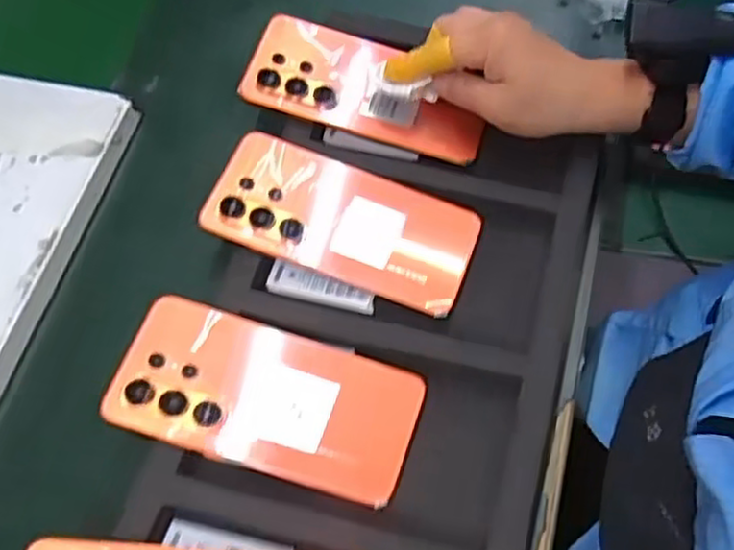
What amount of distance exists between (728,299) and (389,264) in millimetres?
208

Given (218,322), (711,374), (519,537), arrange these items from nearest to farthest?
1. (711,374)
2. (519,537)
3. (218,322)

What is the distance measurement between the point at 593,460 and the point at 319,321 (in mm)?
235

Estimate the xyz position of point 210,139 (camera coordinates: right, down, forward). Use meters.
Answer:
(-0.117, -0.105, 0.572)

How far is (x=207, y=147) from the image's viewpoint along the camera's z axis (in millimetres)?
571

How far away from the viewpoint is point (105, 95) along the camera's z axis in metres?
0.535

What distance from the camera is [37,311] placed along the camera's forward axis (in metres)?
0.487

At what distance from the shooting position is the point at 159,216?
0.558 m

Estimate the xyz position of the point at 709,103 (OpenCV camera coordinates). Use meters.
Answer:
(0.208, -0.105, 0.396)

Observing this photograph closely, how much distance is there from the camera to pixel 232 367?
0.429 meters

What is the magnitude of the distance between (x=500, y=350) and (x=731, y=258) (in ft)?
1.286

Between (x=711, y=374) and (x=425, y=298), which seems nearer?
(x=711, y=374)

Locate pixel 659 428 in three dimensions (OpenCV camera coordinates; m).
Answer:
(0.175, 0.093, 0.397)

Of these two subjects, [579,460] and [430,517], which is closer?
[430,517]

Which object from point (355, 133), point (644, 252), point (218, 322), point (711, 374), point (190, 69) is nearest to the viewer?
point (711, 374)

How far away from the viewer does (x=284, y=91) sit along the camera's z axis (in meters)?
0.495

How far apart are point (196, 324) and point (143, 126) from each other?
194 mm

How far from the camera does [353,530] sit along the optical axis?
38.7 centimetres

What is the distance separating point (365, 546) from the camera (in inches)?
15.13

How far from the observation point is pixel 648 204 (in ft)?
2.334

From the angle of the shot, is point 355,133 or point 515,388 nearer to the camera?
point 515,388

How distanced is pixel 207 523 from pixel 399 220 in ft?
0.700

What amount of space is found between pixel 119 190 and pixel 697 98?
16.09 inches
